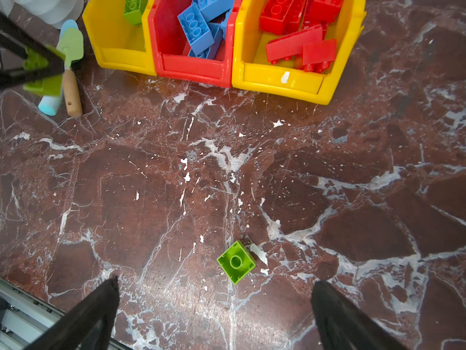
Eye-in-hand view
<question>Which ways, and how much each, should the gripper shift so its fingertips land on the green lego at (129,13)? Use metres.</question>
<answer>Left 0.129 m; up 0.164 m; forward 0.337 m.</answer>
<question>Looking down the gripper's axis, how far ahead of the tips is the wooden handle at (72,103)? Use metres.</question>
<answer>0.303 m.</answer>
<question>hand lined up w/ the small square lime green brick at (236,260) to within 0.05 m?</question>
<answer>Nope.</answer>
<question>need the TCP aimed at the wooden handle at (72,103), camera frame up or down?</question>
<answer>Up.</answer>
